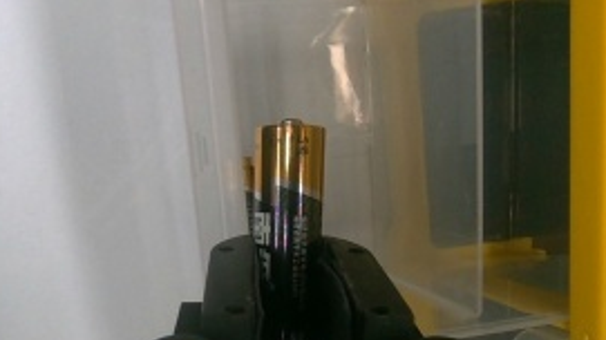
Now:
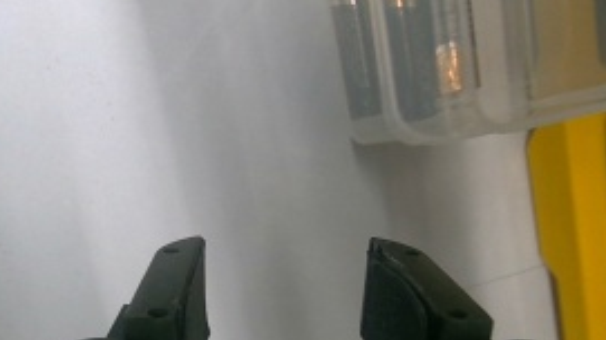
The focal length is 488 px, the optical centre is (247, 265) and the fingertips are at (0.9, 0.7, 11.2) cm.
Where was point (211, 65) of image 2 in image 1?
[127, 207]
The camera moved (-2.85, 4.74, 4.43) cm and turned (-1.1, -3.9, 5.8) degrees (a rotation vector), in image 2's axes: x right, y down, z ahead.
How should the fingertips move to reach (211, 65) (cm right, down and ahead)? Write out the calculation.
In image 1: (127, 207)
Lens distortion: small
Corrected for the turn = (127, 207) rotated by (1.1, 3.9, -5.8) degrees = (156, 209)
Shift in y = 209 - 65 = 144 px
Pixels from centre = 209 - 265 = -56 px
Depth = (focal length · move down - pixels from centre · move ahead) / shift = (488 · 4.74 - (-56) · 4.43) / 144 = (2313.12 - (-248.08)) / 144 = 2561.2 / 144 = 17.8 cm
Right of the camera = (x - centre x) · depth / focal length = (211 - 247) · 17.8 / 488 = -1.3 cm
Down from the camera = (y - centre y) · depth / focal length = (65 - 265) · 17.8 / 488 = -7.3 cm
From the fingertips = (right, down, depth) - fingertips = (-1.3, -7.3, 17.8) - (0.9, 0.7, 11.2) = (-2.2, -8.0, 6.6) cm
Would closing now pinch that exact spot? no
